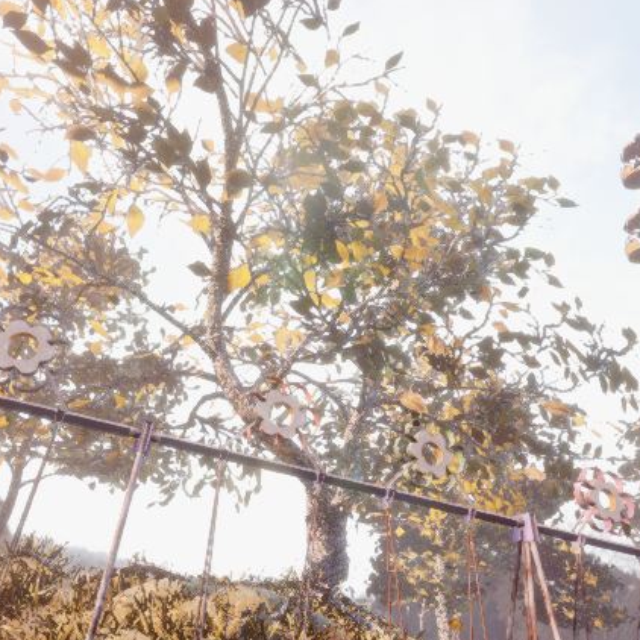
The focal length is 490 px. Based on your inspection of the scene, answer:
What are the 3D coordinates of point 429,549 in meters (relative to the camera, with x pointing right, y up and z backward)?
(10.36, -22.05, -44.73)

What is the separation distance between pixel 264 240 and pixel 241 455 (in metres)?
11.8

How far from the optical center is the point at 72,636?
10.7 metres

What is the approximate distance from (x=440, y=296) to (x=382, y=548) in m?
36.5

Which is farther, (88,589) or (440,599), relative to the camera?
(440,599)

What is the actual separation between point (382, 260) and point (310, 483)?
1037cm

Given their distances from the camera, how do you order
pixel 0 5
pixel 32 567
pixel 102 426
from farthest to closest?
pixel 32 567, pixel 0 5, pixel 102 426

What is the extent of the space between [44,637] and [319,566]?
11.6 m

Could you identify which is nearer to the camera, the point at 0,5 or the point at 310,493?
the point at 0,5

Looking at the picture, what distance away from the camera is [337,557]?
21.0 meters

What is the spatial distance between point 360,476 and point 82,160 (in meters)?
18.8

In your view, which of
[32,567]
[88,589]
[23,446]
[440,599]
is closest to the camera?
[88,589]

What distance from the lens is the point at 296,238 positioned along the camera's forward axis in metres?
16.2

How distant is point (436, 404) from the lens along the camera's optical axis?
3306 cm

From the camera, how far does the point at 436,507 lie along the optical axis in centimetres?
710

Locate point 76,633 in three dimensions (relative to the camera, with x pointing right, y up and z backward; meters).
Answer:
(-6.08, -7.84, -10.69)

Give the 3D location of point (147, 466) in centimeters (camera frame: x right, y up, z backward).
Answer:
(-1565, -1338, -4131)

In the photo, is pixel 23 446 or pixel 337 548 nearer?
pixel 337 548

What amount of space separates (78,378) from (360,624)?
90.8ft

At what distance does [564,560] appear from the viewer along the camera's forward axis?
44.7m

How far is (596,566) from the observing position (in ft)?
137

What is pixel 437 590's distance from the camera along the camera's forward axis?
42945 mm

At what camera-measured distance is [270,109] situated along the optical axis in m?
19.6
